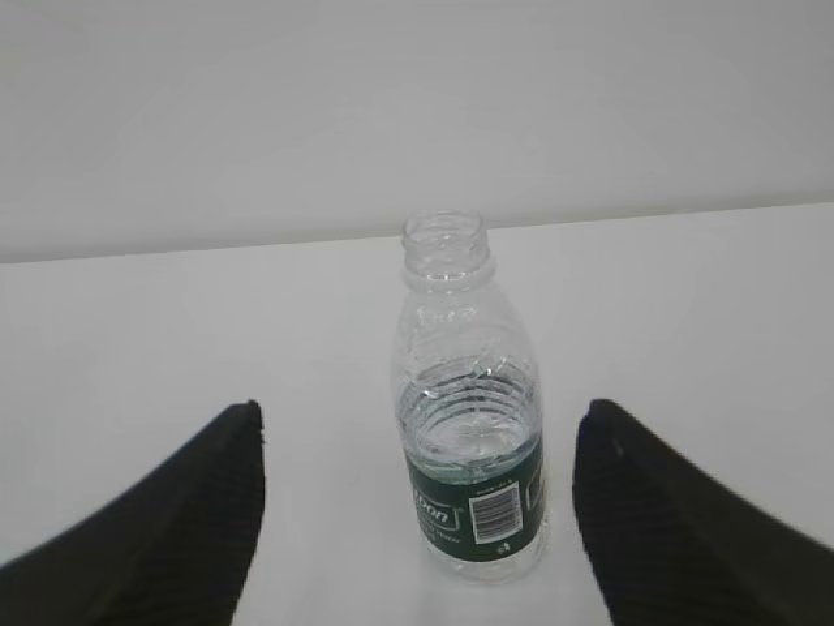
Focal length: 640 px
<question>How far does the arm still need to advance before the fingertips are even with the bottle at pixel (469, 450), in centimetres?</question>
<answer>9.4</answer>
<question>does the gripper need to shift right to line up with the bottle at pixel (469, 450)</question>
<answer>Yes.</answer>
